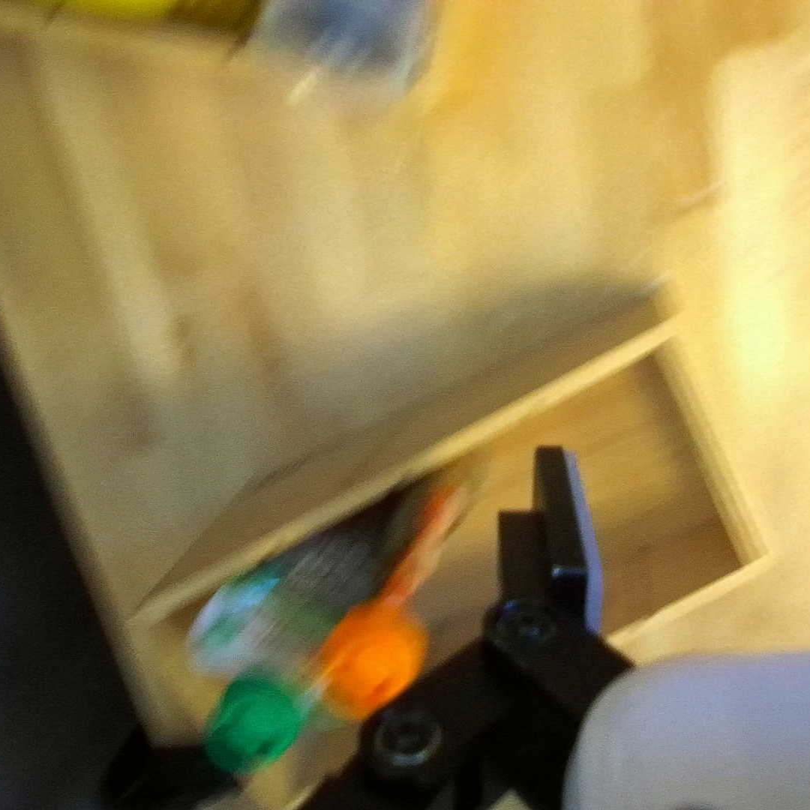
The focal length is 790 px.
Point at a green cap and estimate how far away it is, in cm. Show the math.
Position in the image: (255, 727)
Endpoints: (217, 709), (290, 745)
Apparent span = √((290 - 217)² + (745 - 709)²) = 81 px
True span ≈ 3.0 cm
Depth = focal length × true span / apparent span = 790 × 3.0 / 81 = 29.3 cm
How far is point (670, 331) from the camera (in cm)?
32.4
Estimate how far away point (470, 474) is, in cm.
41.5
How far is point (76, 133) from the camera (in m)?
0.386
